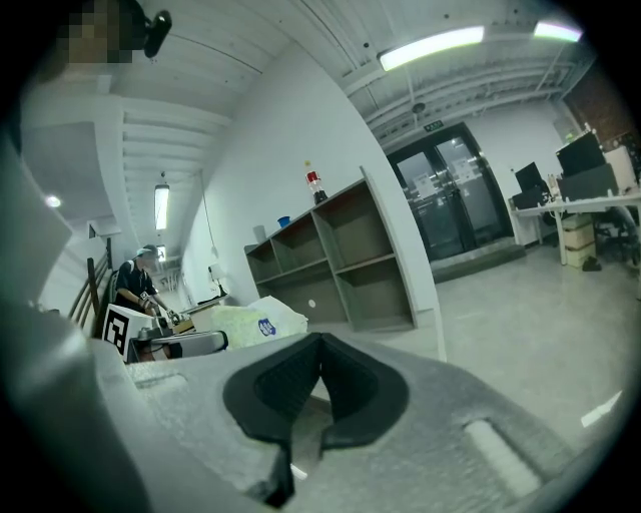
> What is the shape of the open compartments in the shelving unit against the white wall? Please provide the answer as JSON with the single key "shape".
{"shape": "rectangular"}
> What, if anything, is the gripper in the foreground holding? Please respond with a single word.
Nothing
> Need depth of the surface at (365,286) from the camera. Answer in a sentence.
The estimated depth of the surface at (365,286) from the camera is 67.3 cm.
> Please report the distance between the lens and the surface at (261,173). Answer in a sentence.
Measured from the camera, the surface at (261,173) is 94.3 cm away.
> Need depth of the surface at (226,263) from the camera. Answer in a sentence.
The image puts the surface at (226,263) at a depth of 148.1 cm.
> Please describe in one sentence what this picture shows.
The picture is a wide-angle view past a gripper with black jaws into a white-walled indoor workspace, with a shelving unit in the middle, a person working on the left, and glass doors and a desk with monitors on the right.
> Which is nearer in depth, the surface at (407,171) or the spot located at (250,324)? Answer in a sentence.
Of the surface at (407,171) and the spot located at (250,324), the camera is closer to the spot located at (250,324).
